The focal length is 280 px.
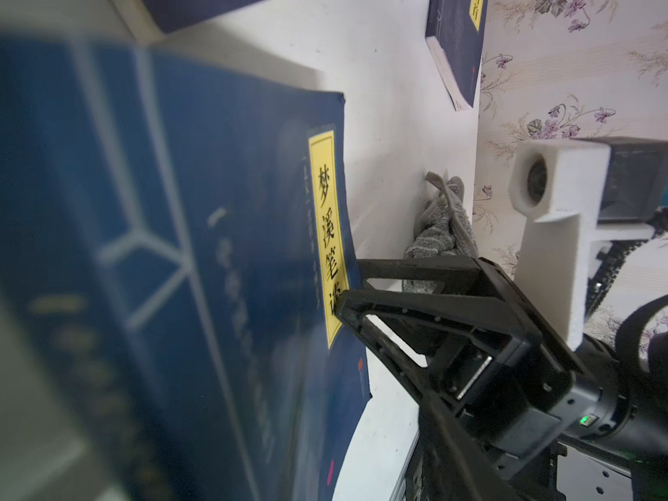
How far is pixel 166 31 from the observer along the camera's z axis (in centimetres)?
6.6

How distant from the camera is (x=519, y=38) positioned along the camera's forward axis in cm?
47.2

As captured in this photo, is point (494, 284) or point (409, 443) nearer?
point (494, 284)

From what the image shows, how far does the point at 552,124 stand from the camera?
481mm

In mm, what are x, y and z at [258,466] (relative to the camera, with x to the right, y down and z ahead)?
(-20, 54, 77)

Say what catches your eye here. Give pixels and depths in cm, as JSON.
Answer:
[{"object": "grey striped cloth", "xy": [444, 229], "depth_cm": 25.6}]

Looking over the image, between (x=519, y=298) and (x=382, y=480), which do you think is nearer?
(x=519, y=298)

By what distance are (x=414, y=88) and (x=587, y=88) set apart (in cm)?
43.6

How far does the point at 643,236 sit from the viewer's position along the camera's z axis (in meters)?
0.112

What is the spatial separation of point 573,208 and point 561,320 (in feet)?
0.155

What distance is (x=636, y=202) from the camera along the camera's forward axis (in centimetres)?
10.9

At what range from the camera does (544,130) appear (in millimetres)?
490

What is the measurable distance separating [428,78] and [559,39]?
0.391 m

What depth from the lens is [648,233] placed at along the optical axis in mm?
112

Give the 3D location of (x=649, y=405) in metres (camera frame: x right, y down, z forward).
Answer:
(0.160, 0.074, 0.133)

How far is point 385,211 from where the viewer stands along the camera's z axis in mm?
207

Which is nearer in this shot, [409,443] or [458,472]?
[458,472]

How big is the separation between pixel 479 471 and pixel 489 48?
64.6 cm
